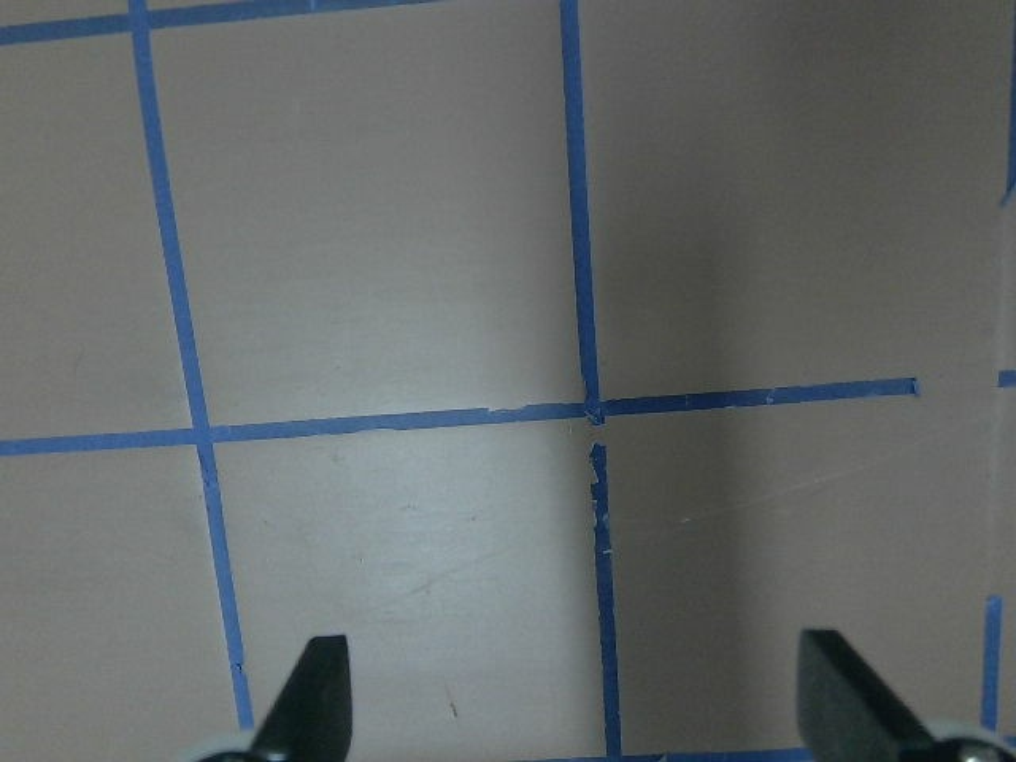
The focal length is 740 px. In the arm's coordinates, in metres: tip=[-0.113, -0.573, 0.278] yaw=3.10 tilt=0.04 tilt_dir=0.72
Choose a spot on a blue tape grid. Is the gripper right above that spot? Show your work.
Blue tape grid: at (167, 197)
Going straight down, the gripper lands at: (548, 414)
Error right in the picture ≈ -0.218 m
Error up in the picture ≈ 0.133 m
Picture right, in the arm's axes = (cos(yaw), sin(yaw)) = (cos(3.10), sin(3.10)) = (-0.999, 0.042)
Picture up, in the arm's axes = (-sin(yaw), cos(yaw)) = (-0.042, -0.999)
Move = error right × picture right + error up × picture up = -0.218 × (-0.999, 0.042) + 0.133 × (-0.042, -0.999) = (0.212, -0.142) m
Goal = tip + move = (-0.113, -0.573) + (0.212, -0.142) = (0.099, -0.715) m
Distance to move = √(0.212² + (-0.142)²) = 0.255 m
Lined up (within 0.02 m)? 0.255 ≥ 0.02, so no
